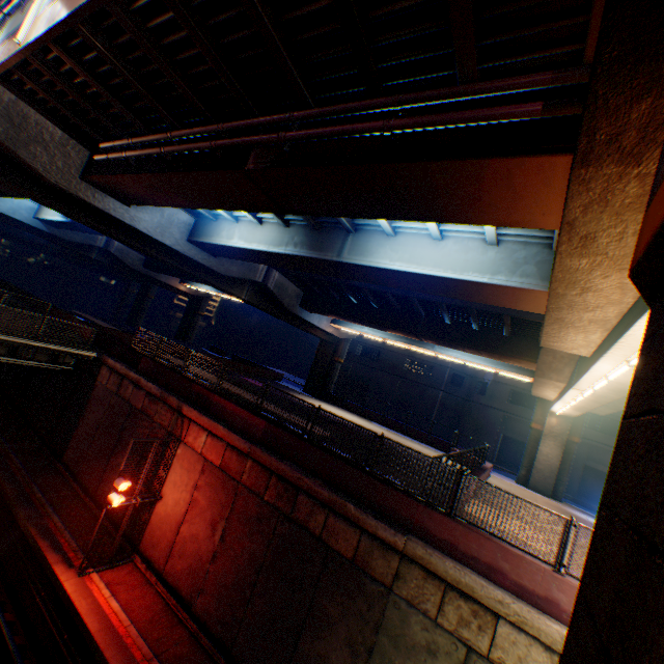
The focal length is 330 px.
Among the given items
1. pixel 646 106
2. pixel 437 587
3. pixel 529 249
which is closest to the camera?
pixel 646 106

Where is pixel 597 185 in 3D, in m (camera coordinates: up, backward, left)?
(1.82, -4.11, -3.28)

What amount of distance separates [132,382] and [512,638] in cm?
1754

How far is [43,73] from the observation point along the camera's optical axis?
10953 mm

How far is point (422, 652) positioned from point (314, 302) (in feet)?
72.6

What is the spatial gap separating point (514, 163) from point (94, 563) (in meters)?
17.6

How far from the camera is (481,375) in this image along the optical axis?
40688mm

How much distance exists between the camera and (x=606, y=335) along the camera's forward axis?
859 cm

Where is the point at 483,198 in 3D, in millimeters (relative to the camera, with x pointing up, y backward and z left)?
(2582, -6430, -2944)

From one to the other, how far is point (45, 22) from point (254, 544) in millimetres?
16384

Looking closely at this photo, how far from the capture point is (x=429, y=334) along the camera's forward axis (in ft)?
72.5

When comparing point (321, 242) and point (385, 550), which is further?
point (321, 242)

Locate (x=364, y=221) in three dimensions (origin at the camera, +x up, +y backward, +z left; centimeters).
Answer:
(419, -1259, -124)

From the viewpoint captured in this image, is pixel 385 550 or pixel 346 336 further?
pixel 346 336

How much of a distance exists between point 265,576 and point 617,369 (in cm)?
1218

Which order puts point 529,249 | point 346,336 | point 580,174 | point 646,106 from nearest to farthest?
point 646,106
point 580,174
point 529,249
point 346,336

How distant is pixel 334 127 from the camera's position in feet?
24.3

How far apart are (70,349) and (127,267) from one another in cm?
2826

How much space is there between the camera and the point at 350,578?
9.41 m

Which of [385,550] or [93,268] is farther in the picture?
[93,268]

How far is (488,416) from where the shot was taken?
3784 centimetres

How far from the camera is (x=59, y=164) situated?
13.6m

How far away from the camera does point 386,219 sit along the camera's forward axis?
8.56 m
